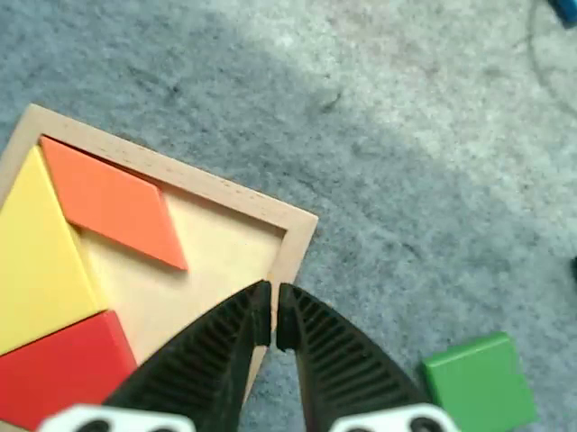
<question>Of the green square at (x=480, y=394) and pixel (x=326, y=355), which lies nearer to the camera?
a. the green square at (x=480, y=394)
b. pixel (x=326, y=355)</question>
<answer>b</answer>
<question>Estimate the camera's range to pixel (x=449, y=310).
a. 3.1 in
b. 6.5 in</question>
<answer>b</answer>
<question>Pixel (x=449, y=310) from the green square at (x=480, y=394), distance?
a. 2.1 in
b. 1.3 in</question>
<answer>b</answer>
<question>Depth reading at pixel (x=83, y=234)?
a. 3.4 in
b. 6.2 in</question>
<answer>b</answer>
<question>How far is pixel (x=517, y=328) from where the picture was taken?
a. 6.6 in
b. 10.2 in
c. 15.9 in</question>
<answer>a</answer>
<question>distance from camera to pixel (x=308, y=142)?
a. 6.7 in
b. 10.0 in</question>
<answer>a</answer>
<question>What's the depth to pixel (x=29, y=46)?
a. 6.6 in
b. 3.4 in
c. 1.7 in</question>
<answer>a</answer>
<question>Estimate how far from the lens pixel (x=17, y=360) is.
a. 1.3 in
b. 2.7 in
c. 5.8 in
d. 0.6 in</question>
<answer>c</answer>
